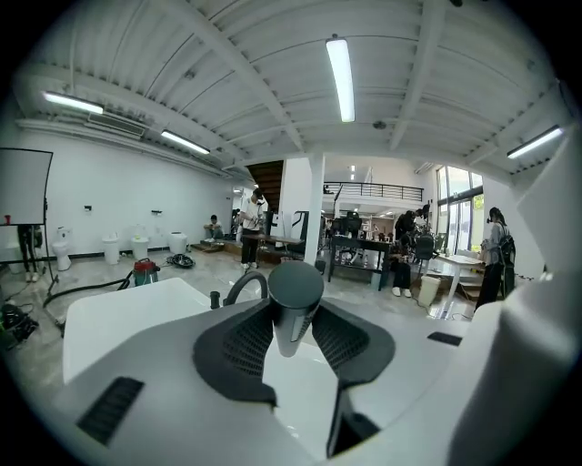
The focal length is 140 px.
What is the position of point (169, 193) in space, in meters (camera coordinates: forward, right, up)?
(3.046, -3.386, 1.081)

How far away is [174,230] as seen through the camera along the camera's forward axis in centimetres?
335.6

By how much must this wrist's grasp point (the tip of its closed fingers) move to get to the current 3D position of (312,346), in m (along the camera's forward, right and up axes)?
(0.352, 0.080, -0.413)

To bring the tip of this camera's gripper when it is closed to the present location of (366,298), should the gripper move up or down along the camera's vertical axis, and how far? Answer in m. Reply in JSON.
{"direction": "down", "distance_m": 1.009}

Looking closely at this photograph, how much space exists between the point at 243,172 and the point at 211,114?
2913 millimetres

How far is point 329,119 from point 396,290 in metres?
3.210

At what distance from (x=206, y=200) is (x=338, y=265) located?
14.954 ft

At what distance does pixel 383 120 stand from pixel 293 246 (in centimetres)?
329.9

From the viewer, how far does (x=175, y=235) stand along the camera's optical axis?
3.010 m

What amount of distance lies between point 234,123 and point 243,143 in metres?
0.830

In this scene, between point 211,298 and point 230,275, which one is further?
point 230,275

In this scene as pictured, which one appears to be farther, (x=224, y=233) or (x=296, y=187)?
(x=224, y=233)

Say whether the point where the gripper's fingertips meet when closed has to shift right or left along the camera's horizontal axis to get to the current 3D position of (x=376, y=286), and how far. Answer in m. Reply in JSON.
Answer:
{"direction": "right", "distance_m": 1.578}

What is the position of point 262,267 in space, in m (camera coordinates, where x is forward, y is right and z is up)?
(3.055, -0.647, -0.805)

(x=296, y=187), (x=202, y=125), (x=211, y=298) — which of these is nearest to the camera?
(x=211, y=298)

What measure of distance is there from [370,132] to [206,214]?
205.63 inches

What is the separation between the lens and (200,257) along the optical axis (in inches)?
123.50

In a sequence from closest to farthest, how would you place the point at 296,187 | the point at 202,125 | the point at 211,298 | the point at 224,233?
the point at 211,298, the point at 202,125, the point at 296,187, the point at 224,233

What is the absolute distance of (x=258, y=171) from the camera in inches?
166.91

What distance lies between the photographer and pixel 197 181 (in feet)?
12.536

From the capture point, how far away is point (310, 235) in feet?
9.837

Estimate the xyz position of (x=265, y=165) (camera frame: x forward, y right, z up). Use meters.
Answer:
(3.946, -0.785, 2.052)

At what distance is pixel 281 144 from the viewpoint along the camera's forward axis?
3.063m

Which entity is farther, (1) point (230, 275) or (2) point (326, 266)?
(2) point (326, 266)

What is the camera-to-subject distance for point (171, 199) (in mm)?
3136

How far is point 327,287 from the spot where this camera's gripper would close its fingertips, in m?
2.469

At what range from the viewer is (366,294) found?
2.040 meters
